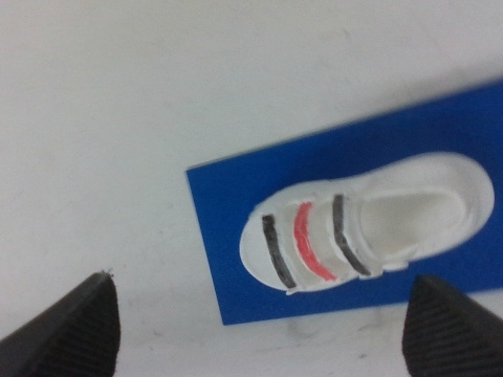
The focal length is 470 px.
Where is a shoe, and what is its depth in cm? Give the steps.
Location: (336, 230)
Endpoints: (239, 253), (492, 193)
Apparent span = √((492 − 239)² + (253 − 193)²) = 260 px
Real span ≈ 13.0 cm
Depth = focal length × real span / apparent span = 470 × 13.0 / 260 = 23.5 cm
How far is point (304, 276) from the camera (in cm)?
24.1
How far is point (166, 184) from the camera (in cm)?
29.3
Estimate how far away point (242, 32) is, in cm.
27.0
